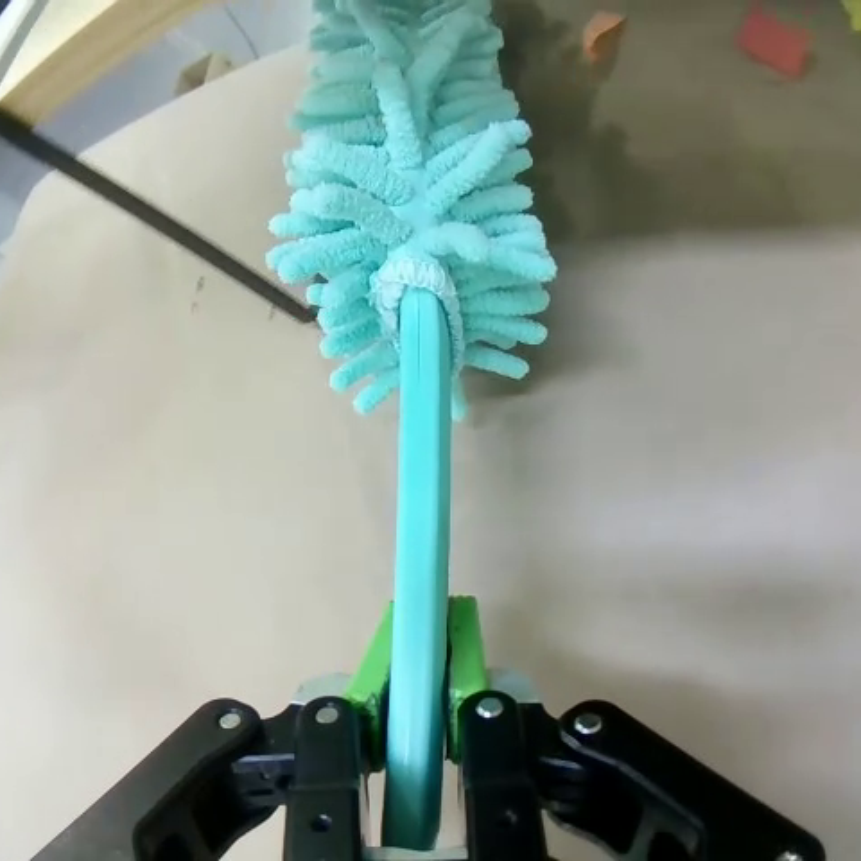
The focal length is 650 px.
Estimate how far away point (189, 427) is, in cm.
30.7
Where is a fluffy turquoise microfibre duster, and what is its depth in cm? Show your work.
Location: (408, 162)
Opposite edges: (291, 208), (528, 208)
Apparent span = 528 - 291 = 237 px
True span ~ 5.8 cm
Depth = focal length * true span / apparent span = 650 * 5.8 / 237 = 15.9 cm
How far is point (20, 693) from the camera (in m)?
0.343
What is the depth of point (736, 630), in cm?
16.6
